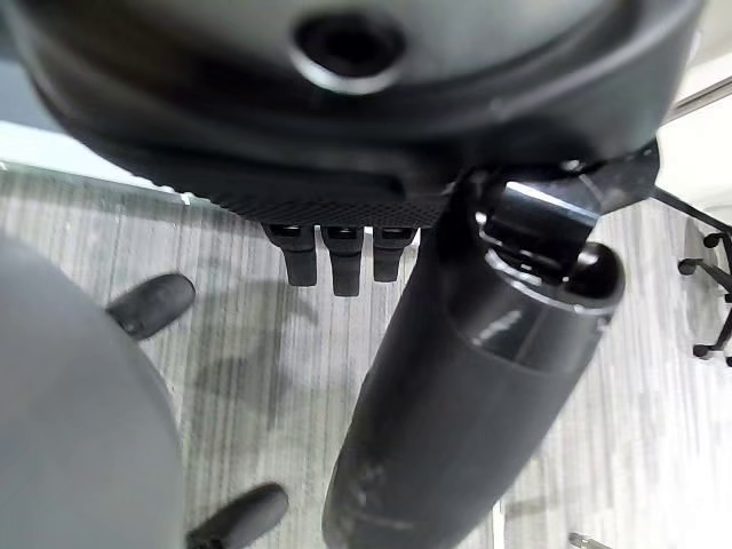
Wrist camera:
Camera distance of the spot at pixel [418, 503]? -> 3.2 inches
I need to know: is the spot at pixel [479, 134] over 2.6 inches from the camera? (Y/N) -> N
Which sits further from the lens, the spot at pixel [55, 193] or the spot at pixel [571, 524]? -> the spot at pixel [571, 524]
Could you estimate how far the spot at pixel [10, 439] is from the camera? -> 6.2 inches
